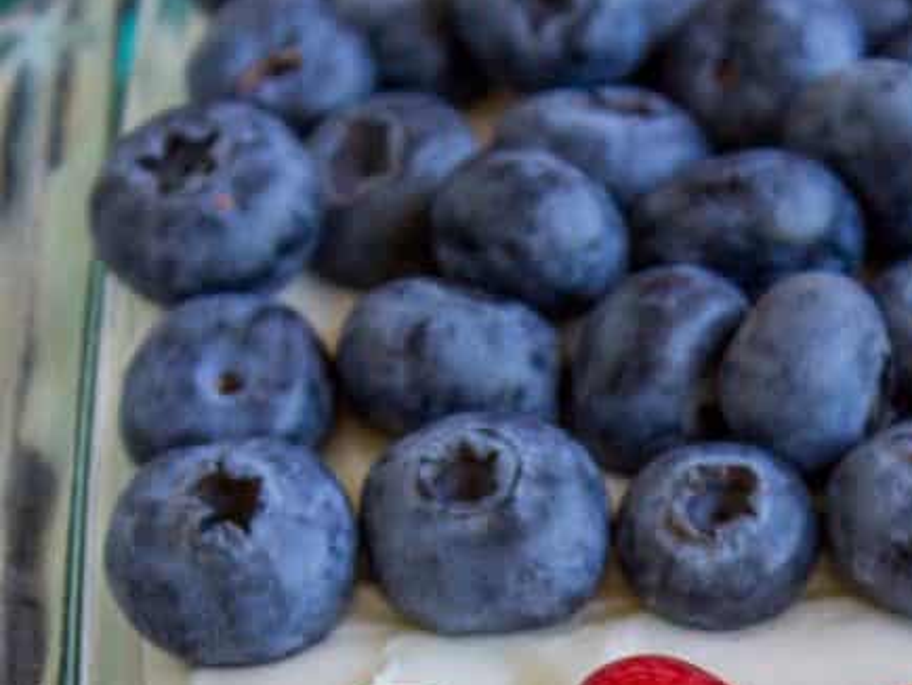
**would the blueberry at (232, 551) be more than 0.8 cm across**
Yes

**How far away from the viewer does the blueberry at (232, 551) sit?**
27.9 cm

